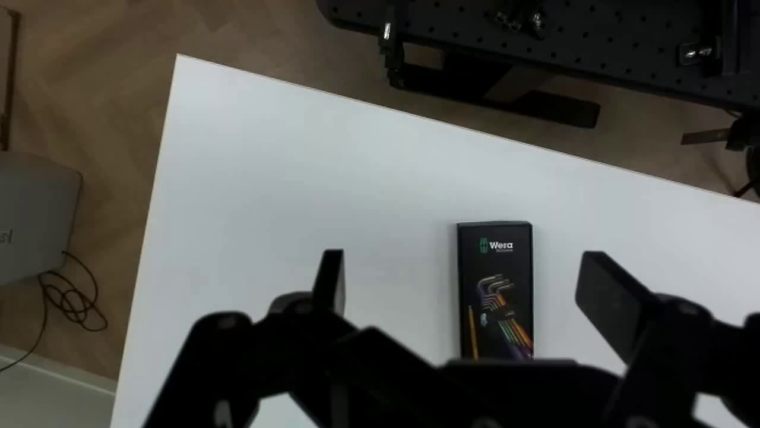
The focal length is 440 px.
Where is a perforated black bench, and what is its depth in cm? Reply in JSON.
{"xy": [605, 47], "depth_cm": 52.8}
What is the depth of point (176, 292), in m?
0.650
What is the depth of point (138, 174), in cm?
140.4
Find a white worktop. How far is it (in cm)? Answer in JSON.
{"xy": [267, 196], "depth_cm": 62.1}
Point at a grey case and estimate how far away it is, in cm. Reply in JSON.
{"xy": [32, 214], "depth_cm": 124.1}
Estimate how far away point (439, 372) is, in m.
0.085
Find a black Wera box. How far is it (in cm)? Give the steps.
Pixel: (496, 286)
Endpoints: (457, 291), (533, 290)
Size in the image = √((533 - 457)² + (291 - 290)²) = 76 px
Physical size ≈ 10.0 cm
Depth = focal length · physical size / size in the image = 440 · 10.0 / 76 = 57.9 cm
